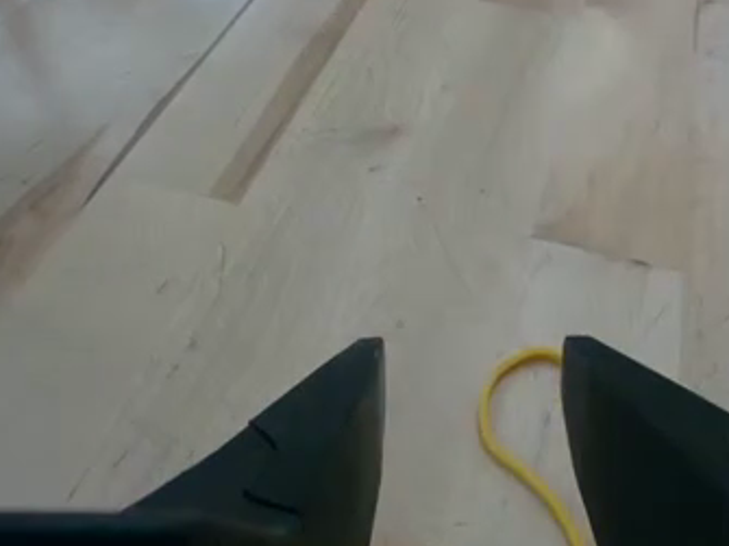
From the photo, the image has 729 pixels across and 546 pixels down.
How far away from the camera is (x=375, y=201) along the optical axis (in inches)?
8.53

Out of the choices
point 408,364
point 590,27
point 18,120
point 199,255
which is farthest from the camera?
point 590,27

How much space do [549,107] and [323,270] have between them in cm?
10.5

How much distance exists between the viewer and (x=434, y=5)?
286 mm

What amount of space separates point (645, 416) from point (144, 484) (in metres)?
0.12

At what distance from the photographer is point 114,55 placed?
269 mm

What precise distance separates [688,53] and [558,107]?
66 mm

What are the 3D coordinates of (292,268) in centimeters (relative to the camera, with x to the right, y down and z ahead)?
(-2.0, -0.1, 20.1)

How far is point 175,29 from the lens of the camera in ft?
0.91

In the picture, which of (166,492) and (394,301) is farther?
(394,301)

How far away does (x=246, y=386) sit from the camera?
7.02 inches

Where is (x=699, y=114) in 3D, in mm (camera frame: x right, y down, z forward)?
(118, -56, 238)

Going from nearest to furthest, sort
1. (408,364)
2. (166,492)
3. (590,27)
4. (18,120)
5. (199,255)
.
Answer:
(166,492) < (408,364) < (199,255) < (18,120) < (590,27)

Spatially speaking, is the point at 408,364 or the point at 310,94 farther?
the point at 310,94

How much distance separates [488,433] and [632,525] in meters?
0.09

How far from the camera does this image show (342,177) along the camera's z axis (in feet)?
0.73

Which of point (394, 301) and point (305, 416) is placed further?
point (394, 301)

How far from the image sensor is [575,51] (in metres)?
0.26

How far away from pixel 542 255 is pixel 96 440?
0.413 ft

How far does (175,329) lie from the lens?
0.19m

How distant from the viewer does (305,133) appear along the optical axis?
0.24 m

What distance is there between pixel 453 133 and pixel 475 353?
87 millimetres

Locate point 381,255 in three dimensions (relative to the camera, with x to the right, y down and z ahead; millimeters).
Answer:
(5, -5, 203)
